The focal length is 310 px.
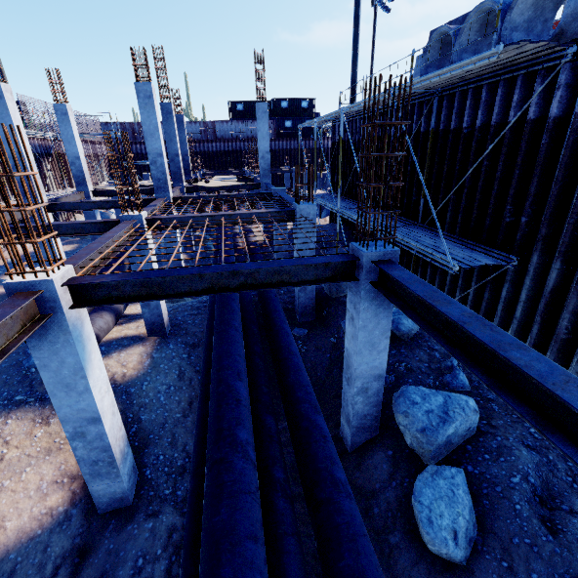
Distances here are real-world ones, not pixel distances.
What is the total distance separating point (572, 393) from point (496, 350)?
22.2 inches

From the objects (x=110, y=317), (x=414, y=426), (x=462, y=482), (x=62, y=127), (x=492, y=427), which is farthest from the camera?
(x=62, y=127)

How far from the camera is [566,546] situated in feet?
13.7

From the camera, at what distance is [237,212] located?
937 cm

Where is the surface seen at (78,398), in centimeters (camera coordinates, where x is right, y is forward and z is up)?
(-332, 491, -173)

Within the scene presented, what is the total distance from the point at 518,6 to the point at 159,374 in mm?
12702

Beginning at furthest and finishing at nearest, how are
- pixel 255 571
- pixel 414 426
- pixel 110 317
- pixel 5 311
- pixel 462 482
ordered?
pixel 110 317 → pixel 414 426 → pixel 462 482 → pixel 5 311 → pixel 255 571

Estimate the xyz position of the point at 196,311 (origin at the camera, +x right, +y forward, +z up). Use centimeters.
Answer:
(-351, 1184, -87)

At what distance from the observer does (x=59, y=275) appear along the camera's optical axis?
4.31m

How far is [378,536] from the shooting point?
16.6 feet

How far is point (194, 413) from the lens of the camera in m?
8.23

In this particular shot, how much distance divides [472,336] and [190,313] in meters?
10.2

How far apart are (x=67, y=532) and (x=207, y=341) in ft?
14.2

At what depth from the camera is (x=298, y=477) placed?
258 inches

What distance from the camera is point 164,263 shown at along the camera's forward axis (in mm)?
18462

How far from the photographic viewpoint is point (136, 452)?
6960mm

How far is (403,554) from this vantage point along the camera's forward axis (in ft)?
15.6

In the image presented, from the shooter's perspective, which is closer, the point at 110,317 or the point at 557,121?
the point at 557,121

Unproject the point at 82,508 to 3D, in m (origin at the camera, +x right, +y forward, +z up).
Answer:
(-3.99, 6.02, -4.23)

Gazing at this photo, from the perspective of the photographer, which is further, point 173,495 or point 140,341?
point 140,341

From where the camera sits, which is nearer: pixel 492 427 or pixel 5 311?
pixel 5 311

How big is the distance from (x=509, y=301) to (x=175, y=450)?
28.4ft

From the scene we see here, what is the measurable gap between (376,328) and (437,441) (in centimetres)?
212
